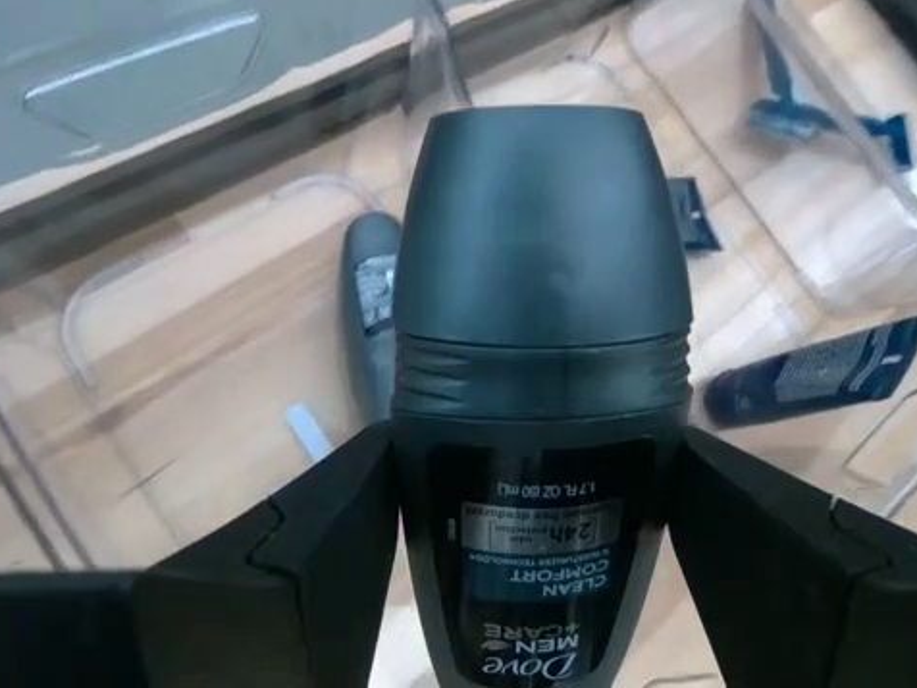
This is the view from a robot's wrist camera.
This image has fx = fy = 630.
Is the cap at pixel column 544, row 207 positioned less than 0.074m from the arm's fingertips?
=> yes
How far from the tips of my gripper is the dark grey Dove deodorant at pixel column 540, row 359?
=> From the end effector fingertips to the dark grey Dove deodorant at pixel column 540, row 359 it is 1.4in.
